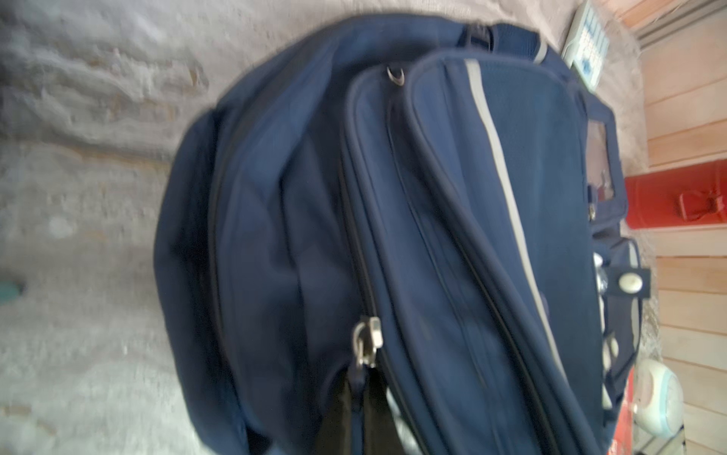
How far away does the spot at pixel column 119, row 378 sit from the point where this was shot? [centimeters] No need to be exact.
About 14 centimeters

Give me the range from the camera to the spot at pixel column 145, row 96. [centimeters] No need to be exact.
About 15 centimeters

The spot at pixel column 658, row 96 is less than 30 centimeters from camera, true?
No

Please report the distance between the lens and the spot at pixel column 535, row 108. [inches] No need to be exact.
About 6 inches

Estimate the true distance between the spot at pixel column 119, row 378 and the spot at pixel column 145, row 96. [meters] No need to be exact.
About 0.15 meters

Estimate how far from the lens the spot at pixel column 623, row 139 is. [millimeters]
About 461 millimeters

